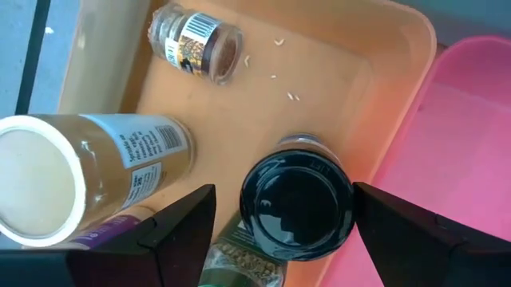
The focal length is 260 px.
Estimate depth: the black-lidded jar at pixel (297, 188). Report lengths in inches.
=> It's 3.5 in away.
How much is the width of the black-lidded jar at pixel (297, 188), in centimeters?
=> I'd estimate 4.1 cm.
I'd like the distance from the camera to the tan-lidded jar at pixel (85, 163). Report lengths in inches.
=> It's 4.2 in away.
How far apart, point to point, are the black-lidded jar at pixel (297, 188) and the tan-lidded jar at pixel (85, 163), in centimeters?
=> It's about 8.7 cm.
